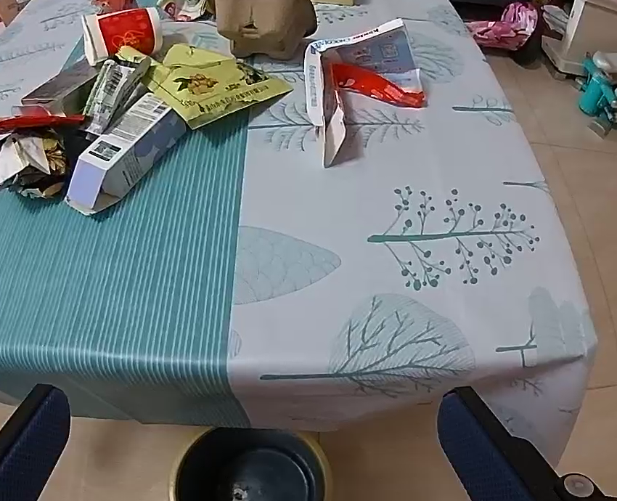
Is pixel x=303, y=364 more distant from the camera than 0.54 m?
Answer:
No
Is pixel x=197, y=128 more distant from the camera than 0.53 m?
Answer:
No
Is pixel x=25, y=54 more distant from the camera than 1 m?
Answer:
No
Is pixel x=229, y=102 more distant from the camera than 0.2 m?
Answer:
Yes
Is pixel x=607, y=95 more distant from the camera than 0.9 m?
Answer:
Yes
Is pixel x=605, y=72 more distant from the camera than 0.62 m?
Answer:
Yes
